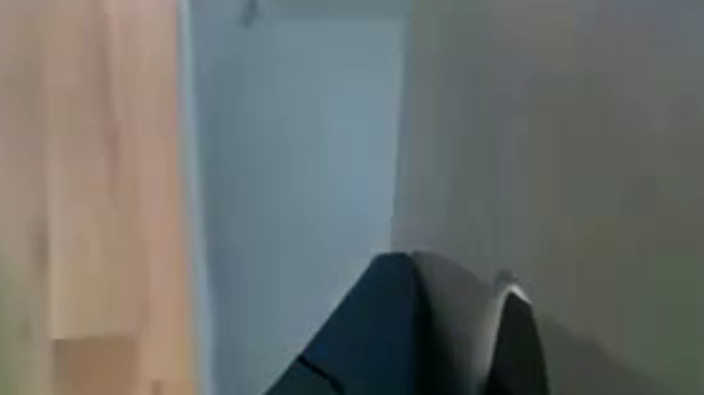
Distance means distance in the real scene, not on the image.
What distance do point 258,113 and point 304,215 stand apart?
0.029 metres

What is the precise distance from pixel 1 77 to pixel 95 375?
14.9cm

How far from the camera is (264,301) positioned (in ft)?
0.704

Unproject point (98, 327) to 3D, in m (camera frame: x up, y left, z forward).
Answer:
(-0.061, 0.120, 0.393)

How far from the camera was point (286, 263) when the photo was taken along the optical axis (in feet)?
0.712

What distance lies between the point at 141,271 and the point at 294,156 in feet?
0.676

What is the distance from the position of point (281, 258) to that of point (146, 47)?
0.763ft

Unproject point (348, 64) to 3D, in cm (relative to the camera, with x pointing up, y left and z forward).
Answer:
(3.6, 0.1, 22.3)

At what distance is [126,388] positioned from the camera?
392 millimetres

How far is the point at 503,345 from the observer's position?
78 millimetres

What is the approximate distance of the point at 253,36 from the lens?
215 mm

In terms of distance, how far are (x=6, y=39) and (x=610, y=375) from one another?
0.392 metres

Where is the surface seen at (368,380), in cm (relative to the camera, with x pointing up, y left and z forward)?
(-1.6, -0.1, 7.2)

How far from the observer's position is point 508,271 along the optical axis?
8.3 cm

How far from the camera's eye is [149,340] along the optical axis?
397mm

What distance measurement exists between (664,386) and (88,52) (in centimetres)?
38.8

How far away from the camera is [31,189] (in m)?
0.392

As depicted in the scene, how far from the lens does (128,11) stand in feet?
1.353
